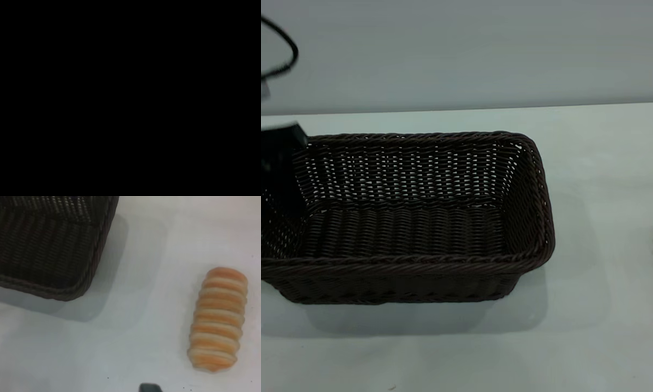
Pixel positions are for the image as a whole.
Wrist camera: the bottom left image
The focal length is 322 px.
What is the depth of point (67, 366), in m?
0.497
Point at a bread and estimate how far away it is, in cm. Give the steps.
Location: (217, 326)
Edge pixels: (208, 371), (228, 268)
Apparent size = sqrt((228 - 208)^2 + (371 - 268)^2) = 105 px
Actual size: about 14.6 cm
Distance = focal length * actual size / apparent size = 322 * 14.6 / 105 = 44.8 cm
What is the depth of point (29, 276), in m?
0.554
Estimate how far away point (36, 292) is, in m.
0.439
